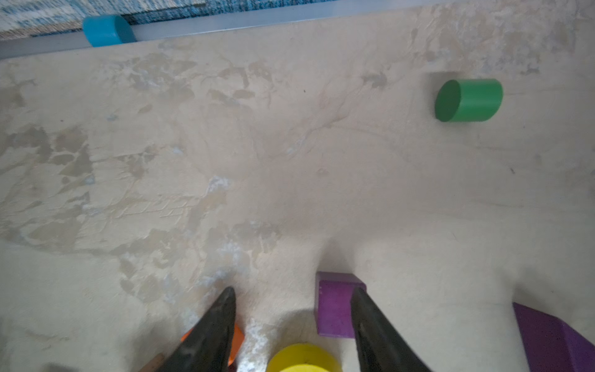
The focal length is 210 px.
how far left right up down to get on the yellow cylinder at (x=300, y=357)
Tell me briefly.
3 millimeters right and 62 millimeters down, then it's aligned.
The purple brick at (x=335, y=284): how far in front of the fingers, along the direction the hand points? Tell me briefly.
28 millimeters along the approach axis.
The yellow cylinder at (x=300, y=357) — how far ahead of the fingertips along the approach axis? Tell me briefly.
Looks like 10 millimeters.
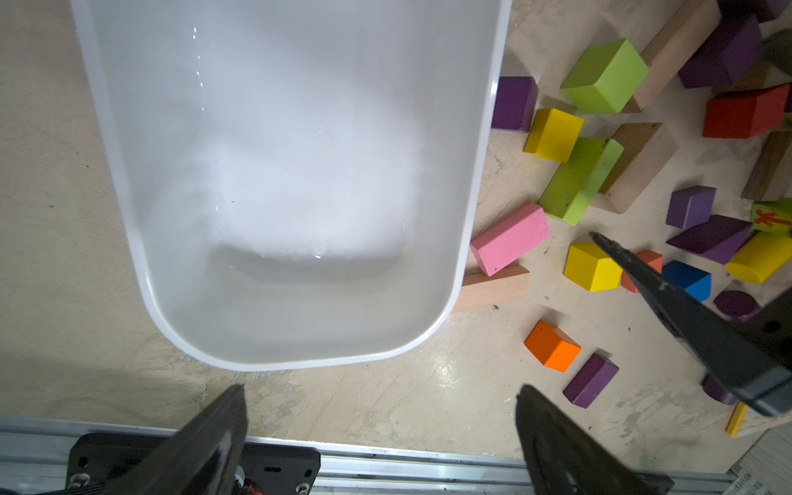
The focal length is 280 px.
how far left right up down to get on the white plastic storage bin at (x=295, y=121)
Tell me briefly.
54 millimeters left and 72 millimeters up, then it's aligned.
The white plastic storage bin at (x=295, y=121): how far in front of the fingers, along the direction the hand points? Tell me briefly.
122 millimeters along the approach axis.
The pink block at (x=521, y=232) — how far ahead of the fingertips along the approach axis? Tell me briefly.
Looks like 135 millimeters.
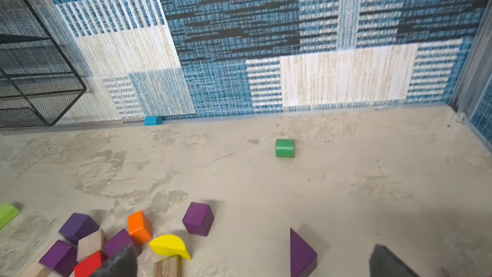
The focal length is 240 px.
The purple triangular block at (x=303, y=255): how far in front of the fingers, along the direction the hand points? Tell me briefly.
114 millimeters along the approach axis.
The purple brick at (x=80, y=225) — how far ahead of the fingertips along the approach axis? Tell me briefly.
Looks like 179 millimeters.
